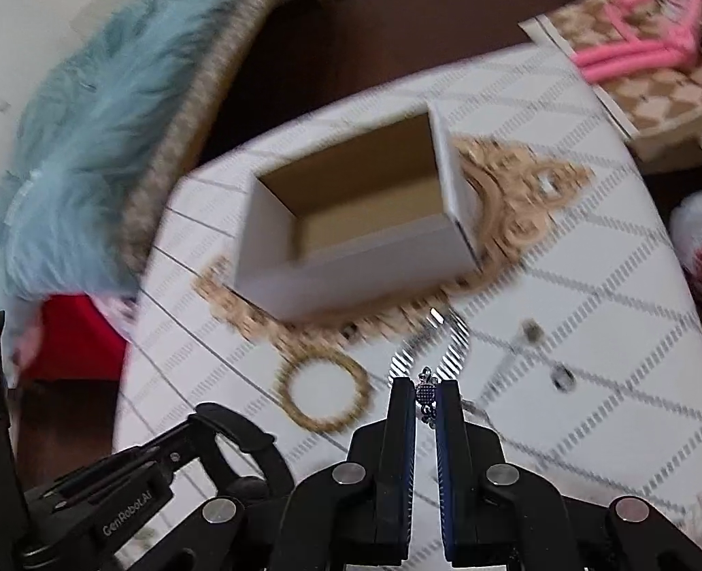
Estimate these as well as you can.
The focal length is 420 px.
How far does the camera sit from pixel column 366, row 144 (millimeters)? About 346 mm
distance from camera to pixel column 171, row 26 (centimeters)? About 89.3 cm
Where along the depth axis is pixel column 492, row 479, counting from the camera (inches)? About 2.8 in
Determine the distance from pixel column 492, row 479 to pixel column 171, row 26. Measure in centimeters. About 121.4 cm
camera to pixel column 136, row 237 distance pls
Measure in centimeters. About 68.0 cm
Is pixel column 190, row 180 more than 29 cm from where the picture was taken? Yes
